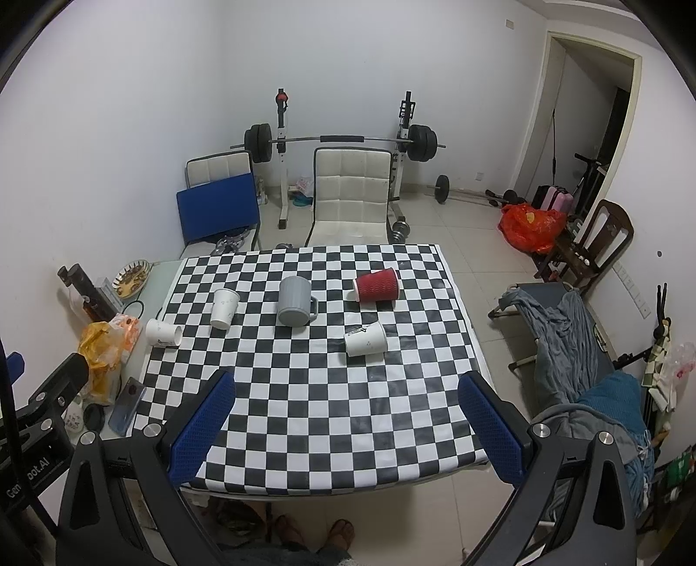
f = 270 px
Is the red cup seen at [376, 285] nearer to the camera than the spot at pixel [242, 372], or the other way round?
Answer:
That would be the spot at pixel [242, 372].
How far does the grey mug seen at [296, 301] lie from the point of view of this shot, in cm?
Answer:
62.1 cm, roughly.
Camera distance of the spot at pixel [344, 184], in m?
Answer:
Roughly 1.334 m from the viewpoint.
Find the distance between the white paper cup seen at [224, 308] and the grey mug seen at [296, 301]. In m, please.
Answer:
Approximately 0.189 m.
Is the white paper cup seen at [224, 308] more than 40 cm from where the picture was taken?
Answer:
Yes
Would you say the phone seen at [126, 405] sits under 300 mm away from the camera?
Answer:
No
